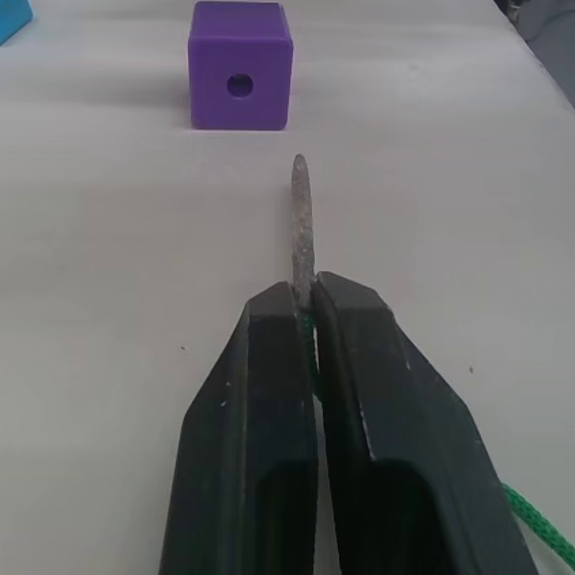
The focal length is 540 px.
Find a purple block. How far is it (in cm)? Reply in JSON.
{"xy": [240, 47], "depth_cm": 14.7}
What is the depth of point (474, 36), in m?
0.225
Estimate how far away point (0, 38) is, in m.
0.199
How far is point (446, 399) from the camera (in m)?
0.068
